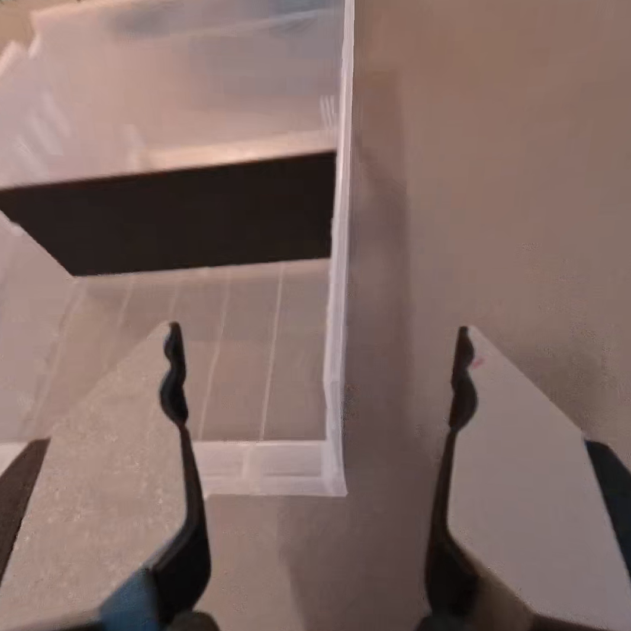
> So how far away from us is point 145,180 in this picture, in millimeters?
253mm.
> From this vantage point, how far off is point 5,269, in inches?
11.6in.
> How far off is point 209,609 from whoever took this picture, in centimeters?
19.7cm.
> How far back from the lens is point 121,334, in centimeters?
30.0cm.
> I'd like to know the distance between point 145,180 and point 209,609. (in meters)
0.208m.
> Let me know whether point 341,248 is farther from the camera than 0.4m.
No.
